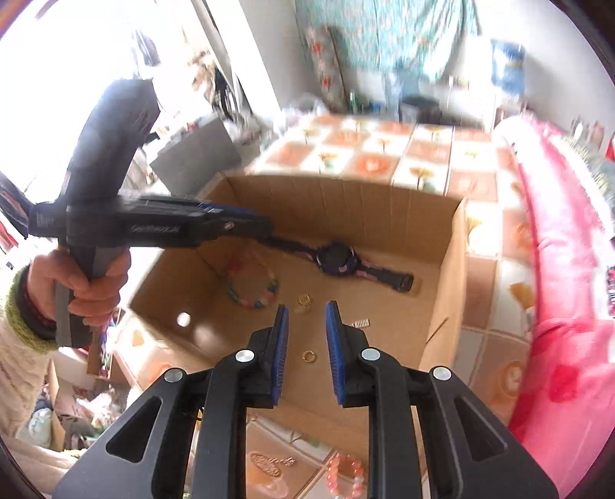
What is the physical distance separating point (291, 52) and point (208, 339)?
1.952 metres

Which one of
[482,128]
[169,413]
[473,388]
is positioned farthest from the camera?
[482,128]

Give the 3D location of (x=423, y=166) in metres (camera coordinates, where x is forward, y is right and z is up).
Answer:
(0.380, 0.220, 0.164)

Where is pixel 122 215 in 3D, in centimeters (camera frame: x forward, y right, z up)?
(8.8, -8.9, 1.9)

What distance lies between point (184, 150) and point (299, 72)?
1.077 metres

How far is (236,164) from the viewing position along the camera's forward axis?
1551mm

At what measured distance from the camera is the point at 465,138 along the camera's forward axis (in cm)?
39.1

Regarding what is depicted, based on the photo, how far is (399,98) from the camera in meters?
1.318

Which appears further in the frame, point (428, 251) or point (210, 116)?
point (210, 116)

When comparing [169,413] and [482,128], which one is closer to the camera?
[169,413]

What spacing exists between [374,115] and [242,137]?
3.536 feet

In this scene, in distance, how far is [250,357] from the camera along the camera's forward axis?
0.075 m

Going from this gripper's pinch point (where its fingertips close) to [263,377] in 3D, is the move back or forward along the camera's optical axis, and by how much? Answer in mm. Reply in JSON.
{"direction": "back", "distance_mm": 59}

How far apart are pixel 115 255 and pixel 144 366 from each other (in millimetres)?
263

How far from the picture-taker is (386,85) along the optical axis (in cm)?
131.8

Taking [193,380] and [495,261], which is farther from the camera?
[495,261]

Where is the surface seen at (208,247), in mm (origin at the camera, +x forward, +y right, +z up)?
(288, -125, 8)

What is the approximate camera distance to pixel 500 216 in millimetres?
253

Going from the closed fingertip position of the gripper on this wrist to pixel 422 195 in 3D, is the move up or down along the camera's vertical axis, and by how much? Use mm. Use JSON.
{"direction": "up", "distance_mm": 92}

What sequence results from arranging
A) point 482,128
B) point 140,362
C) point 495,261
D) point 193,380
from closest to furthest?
point 193,380 → point 495,261 → point 140,362 → point 482,128

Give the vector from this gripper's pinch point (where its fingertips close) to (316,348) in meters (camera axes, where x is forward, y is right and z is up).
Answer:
(0.114, 0.012, -0.067)

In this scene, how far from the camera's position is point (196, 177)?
1.427m

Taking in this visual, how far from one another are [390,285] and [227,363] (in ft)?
0.738

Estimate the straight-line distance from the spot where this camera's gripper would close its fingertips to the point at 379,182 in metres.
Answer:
0.152

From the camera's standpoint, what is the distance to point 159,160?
1187mm

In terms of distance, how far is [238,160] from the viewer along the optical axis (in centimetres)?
154.4

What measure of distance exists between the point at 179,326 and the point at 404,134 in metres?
0.582
